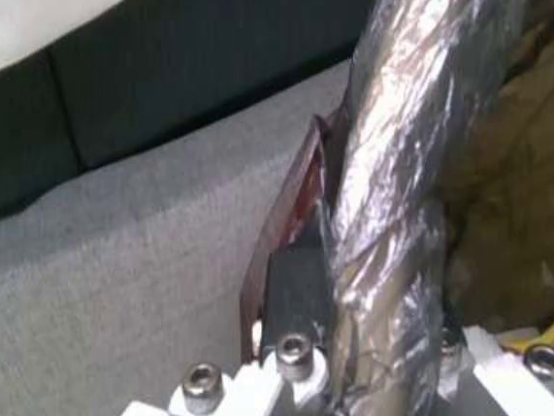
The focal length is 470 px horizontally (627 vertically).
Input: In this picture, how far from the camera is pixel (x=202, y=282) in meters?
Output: I'd say 0.326 m.
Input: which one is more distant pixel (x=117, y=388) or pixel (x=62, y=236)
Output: Pixel (x=117, y=388) is the more distant one.
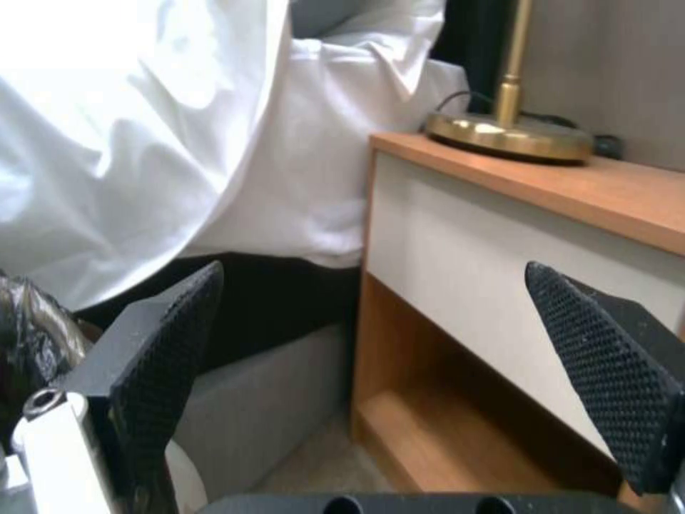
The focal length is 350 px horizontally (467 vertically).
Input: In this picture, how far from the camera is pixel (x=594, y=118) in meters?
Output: I'd say 0.510 m.
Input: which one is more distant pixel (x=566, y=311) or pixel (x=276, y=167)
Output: Pixel (x=276, y=167) is the more distant one.
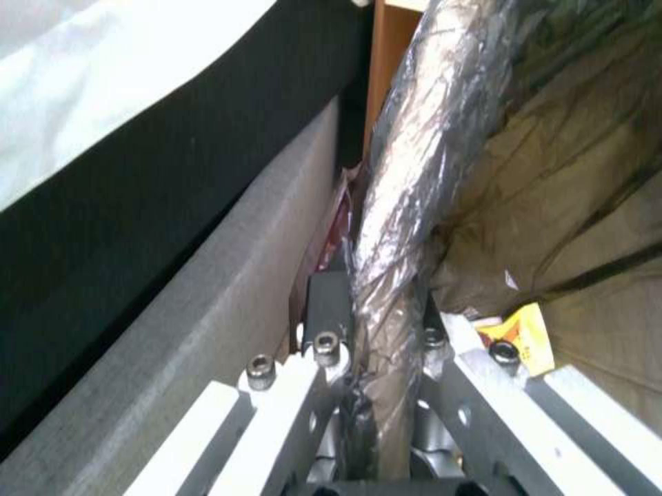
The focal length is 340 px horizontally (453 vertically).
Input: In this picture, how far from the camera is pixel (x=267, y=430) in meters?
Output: I'd say 0.076 m.
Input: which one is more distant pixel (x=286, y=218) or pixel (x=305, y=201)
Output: Pixel (x=305, y=201) is the more distant one.
